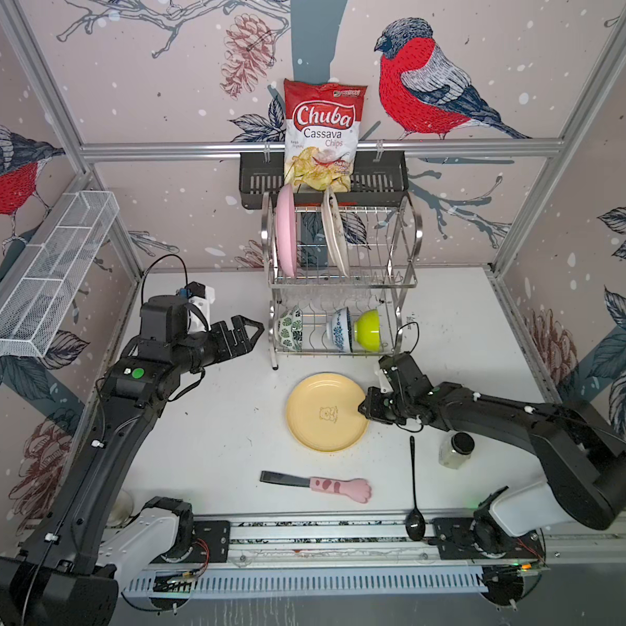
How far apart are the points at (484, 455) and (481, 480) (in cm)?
5.3
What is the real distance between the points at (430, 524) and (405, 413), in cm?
23.8
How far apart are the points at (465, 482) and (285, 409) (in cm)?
43.1
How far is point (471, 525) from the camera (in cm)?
74.9
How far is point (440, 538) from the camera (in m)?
0.74
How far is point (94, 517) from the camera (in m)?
0.41
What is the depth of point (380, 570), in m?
0.72
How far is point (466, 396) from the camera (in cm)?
62.6
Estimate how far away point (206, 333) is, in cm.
64.6
